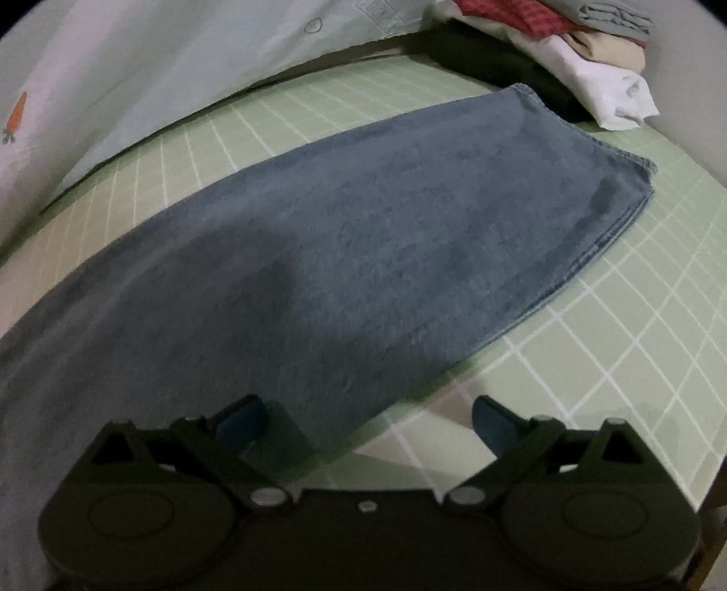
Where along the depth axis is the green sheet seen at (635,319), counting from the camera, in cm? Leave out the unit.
17.0
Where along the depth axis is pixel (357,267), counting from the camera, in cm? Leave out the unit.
18.9
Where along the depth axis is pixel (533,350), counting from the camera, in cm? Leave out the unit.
16.5
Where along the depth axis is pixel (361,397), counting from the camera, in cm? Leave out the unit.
15.3
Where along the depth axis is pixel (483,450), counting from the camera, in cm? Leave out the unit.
14.1
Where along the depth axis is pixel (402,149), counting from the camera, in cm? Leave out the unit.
25.1
